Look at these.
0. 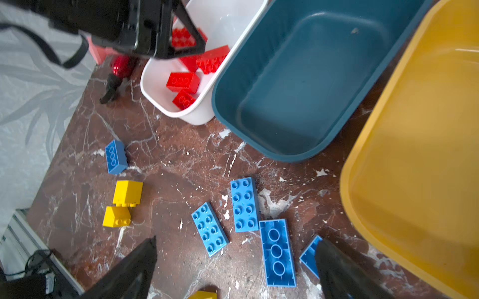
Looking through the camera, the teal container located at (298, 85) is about 254 mm away.
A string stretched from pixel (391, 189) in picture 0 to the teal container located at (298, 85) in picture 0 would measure 167 mm.
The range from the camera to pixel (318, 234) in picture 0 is 197 mm.
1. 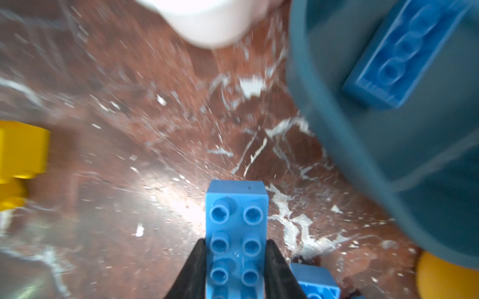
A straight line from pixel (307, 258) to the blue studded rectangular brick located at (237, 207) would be 109 mm long.
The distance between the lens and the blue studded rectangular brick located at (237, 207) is 83 mm.
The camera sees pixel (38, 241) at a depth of 166 mm.
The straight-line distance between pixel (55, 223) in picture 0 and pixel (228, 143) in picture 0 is 482 mm.
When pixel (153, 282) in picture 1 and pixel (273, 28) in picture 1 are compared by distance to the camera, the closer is pixel (273, 28) in picture 1.
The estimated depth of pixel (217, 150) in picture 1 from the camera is 145 mm.
